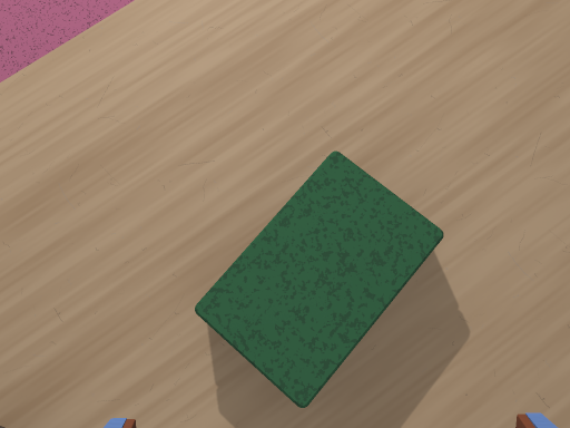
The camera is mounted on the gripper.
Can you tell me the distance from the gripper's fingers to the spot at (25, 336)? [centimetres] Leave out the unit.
18.8

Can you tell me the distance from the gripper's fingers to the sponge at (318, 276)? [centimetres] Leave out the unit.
10.8

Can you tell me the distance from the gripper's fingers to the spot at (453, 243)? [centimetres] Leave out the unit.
15.5

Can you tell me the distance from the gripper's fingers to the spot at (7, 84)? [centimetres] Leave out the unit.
26.5

